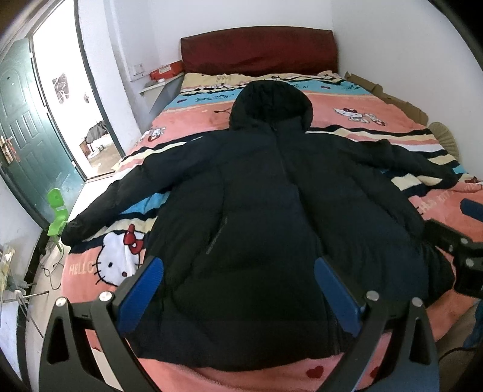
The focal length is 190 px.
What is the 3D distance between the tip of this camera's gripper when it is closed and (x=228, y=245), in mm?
118

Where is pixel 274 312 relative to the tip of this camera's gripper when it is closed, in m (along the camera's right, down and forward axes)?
(0.037, 0.081, 0.039)

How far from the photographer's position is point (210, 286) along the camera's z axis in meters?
0.204

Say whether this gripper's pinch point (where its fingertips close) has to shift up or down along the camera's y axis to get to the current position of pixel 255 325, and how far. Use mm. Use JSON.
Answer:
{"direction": "down", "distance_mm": 92}

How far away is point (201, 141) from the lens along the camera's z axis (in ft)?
1.597

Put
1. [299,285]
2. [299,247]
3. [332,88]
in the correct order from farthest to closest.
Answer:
[332,88] > [299,247] > [299,285]

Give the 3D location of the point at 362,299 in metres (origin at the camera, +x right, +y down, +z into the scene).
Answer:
(0.053, 0.041, 0.059)

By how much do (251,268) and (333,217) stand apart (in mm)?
150

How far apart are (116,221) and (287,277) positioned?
403 mm

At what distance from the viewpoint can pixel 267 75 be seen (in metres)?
1.326

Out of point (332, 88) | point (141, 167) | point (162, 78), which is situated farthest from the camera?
point (162, 78)

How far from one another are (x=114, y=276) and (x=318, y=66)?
2.008 m

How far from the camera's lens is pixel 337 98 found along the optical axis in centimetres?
89.5

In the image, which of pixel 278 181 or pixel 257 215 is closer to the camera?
pixel 257 215

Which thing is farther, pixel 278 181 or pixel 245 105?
pixel 245 105

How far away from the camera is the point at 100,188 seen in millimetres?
1411

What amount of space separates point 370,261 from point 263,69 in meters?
1.722

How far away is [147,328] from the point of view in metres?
0.166

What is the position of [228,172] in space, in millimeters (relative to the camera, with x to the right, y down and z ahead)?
(-24, -70, 416)

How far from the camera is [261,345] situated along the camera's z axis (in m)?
0.146

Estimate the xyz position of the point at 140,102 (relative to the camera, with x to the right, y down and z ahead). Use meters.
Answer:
(-0.790, -0.810, 1.165)

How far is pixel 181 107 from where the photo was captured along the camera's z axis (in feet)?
3.385

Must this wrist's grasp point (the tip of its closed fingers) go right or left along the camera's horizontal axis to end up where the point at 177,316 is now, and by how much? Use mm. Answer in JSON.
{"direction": "left", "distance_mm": 73}

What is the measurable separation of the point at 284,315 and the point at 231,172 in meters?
0.320

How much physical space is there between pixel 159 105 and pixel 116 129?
16.82 inches

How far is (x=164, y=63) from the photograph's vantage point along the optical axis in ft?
4.448

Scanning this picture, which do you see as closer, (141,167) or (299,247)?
(299,247)
